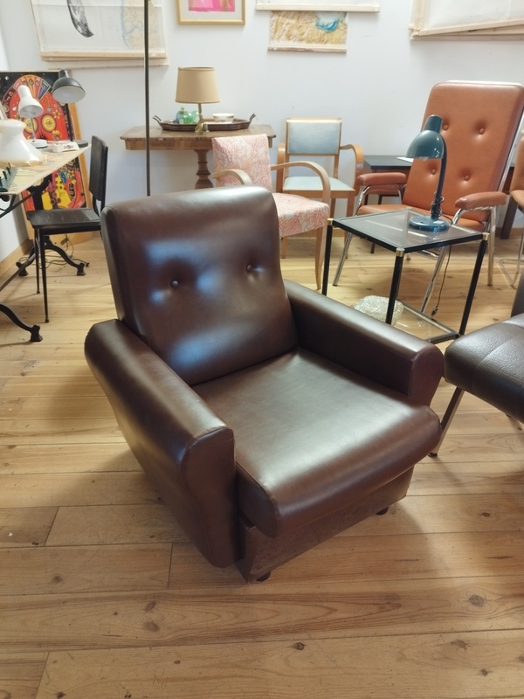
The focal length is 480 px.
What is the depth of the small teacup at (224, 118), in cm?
312.3
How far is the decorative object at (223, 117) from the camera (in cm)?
312.3
